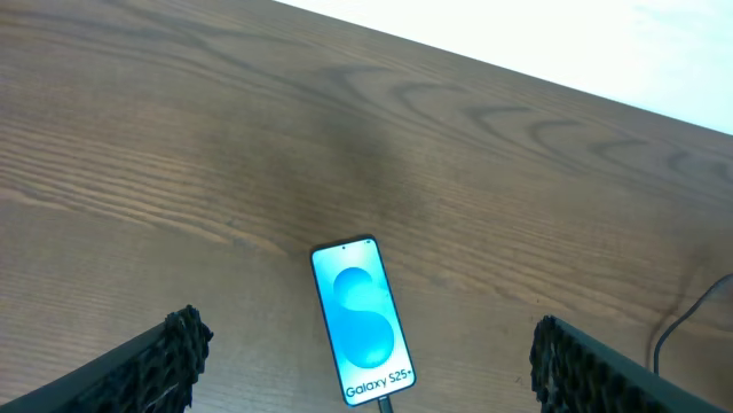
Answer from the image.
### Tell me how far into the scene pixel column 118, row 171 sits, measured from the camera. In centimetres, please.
39cm

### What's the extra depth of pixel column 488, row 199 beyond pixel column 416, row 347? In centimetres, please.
9cm

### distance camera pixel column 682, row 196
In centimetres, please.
55cm

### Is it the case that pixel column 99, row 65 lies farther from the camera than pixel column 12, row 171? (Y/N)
Y

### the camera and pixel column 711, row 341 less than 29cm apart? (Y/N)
N

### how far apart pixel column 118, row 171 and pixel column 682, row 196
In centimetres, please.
75cm

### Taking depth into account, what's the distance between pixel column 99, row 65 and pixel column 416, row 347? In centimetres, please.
49cm

